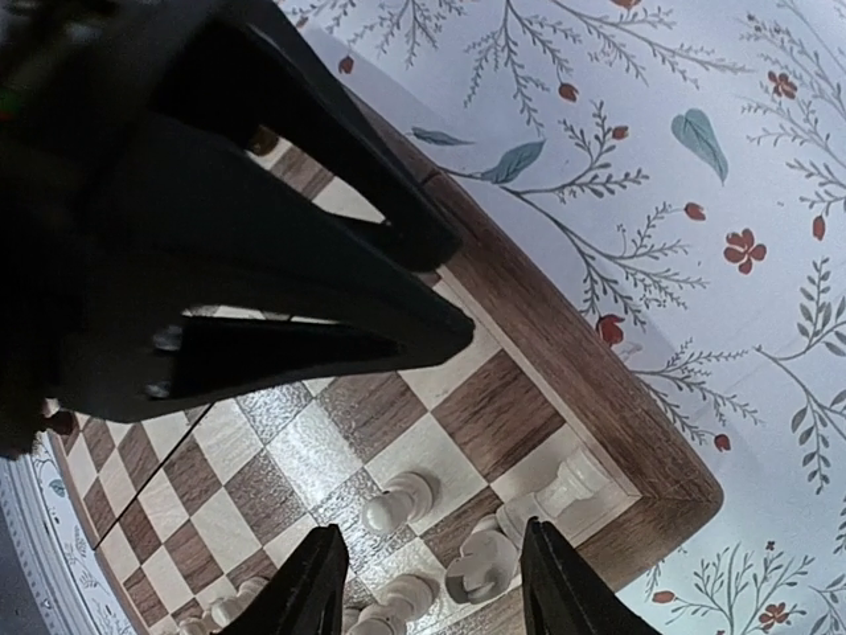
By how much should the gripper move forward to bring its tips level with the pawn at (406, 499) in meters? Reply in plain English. 0.027 m.
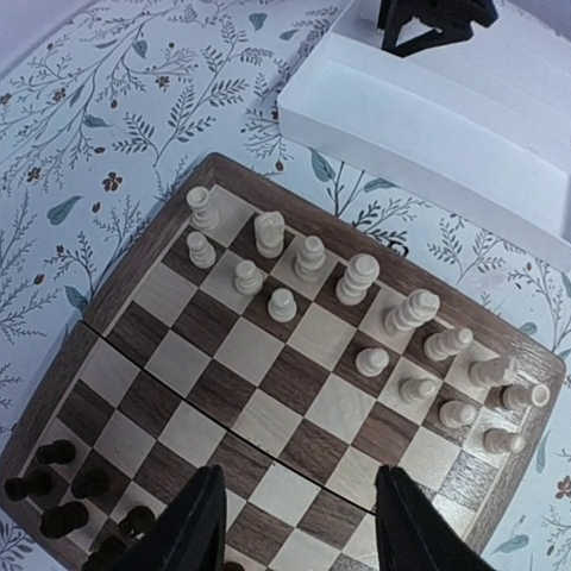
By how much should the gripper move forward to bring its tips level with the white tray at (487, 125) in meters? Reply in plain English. 0.277 m.
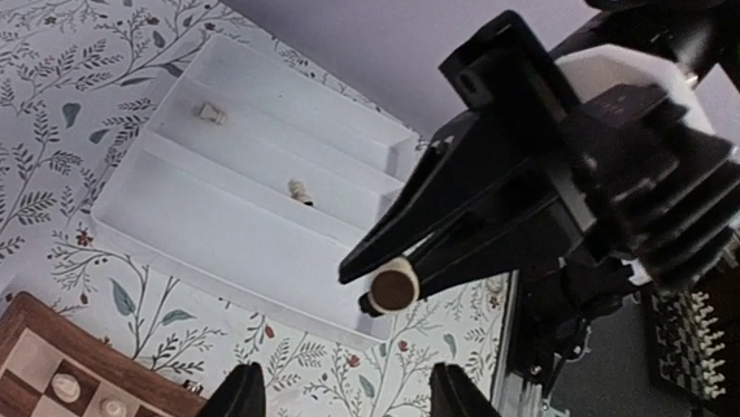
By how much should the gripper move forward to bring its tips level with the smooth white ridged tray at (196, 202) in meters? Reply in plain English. 0.263 m.
